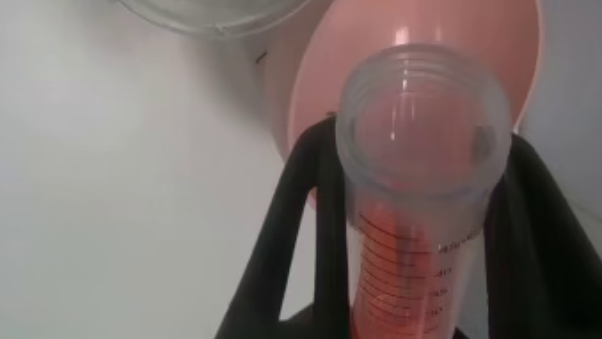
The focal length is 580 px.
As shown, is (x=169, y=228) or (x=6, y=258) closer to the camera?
(x=6, y=258)

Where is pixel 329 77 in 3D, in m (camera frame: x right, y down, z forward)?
(0.016, -0.049, 0.305)

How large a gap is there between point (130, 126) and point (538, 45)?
0.20 meters

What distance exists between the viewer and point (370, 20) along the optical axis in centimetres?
29.1

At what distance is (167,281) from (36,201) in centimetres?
8.8

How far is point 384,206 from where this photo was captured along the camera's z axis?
0.11 metres

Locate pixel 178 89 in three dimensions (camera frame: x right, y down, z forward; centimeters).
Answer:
(-5.7, -3.8, 27.9)

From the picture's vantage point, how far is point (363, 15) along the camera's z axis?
285 millimetres

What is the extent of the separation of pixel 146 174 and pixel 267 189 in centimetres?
7.2

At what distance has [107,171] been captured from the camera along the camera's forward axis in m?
0.28

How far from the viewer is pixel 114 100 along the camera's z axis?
266mm

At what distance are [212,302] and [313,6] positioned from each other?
0.661 feet

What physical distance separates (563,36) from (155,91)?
0.25 m

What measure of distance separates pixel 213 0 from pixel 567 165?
28.7 cm

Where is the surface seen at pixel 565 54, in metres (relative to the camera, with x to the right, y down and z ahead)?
(0.172, -0.075, 0.357)

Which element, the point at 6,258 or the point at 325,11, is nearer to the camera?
the point at 325,11

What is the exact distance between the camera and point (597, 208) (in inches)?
15.83

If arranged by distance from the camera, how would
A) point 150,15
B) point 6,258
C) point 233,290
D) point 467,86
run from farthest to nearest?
point 233,290
point 6,258
point 150,15
point 467,86

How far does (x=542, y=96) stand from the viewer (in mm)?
397

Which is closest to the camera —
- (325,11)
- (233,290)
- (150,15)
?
(325,11)

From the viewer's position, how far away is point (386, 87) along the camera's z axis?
4.47 inches

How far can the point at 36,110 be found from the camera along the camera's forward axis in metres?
0.25

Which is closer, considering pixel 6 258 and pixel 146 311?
pixel 6 258
